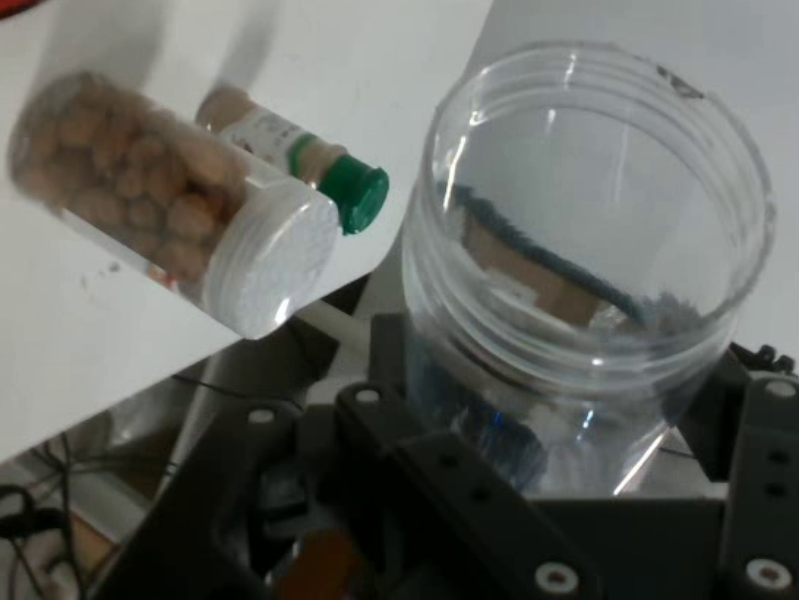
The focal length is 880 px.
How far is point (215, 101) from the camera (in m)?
0.46
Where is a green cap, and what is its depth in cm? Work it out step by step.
Location: (357, 186)
Opposite edges: (322, 178), (379, 210)
Size in pixels = sqrt((379 - 322)^2 + (210 - 178)^2) = 65 px
Real size: about 3.3 cm
Distance = focal length * real size / size in pixels = 880 * 3.3 / 65 = 44.7 cm
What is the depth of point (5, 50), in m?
0.33
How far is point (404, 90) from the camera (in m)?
0.68
